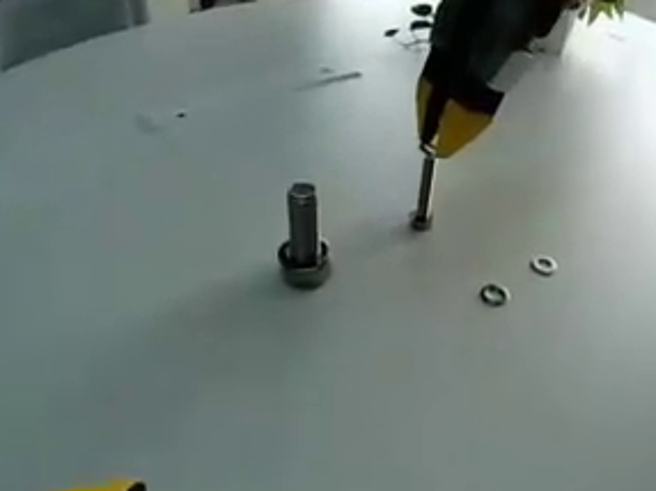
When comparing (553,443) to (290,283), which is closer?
(553,443)

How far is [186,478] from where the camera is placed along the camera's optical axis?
21.7 cm

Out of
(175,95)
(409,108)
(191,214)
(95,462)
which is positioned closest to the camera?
(95,462)

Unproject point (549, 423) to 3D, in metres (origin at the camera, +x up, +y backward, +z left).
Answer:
(-0.098, -0.235, -0.121)

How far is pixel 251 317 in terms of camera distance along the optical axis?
0.302 m

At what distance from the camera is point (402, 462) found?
0.732ft

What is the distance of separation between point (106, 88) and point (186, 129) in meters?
0.251

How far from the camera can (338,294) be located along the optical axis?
12.46 inches

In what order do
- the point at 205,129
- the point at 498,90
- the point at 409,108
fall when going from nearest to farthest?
the point at 498,90 → the point at 205,129 → the point at 409,108

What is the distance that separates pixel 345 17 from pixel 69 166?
0.701 meters

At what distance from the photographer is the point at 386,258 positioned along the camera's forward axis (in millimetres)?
345

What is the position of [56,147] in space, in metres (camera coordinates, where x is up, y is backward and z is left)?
(0.119, -0.506, 0.325)

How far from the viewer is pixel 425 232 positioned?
36.8 centimetres

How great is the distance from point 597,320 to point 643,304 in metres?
0.051

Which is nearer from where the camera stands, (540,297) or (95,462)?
(95,462)

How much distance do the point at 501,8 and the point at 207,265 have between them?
0.834 ft

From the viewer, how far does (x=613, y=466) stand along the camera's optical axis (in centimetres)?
20.9

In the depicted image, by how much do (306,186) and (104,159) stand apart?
296mm

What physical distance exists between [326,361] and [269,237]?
124 mm

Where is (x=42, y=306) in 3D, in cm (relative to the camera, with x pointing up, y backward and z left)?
(-4.0, -31.0, 21.1)

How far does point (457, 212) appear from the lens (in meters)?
0.391

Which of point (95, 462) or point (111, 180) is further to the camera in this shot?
point (111, 180)

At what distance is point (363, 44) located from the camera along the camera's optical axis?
0.779 metres
